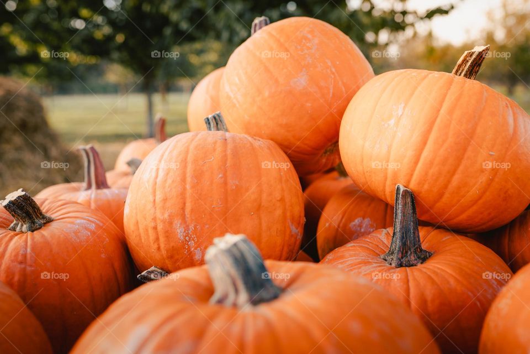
distance from camera to the spot at pixel x=502, y=202: 0.838 meters
distance from camera to the pumpkin at x=211, y=198: 0.863 meters
distance from camera to the pumpkin stem at x=405, y=233: 0.802 meters
distance from camera to the spot at pixel x=398, y=150: 0.854 meters
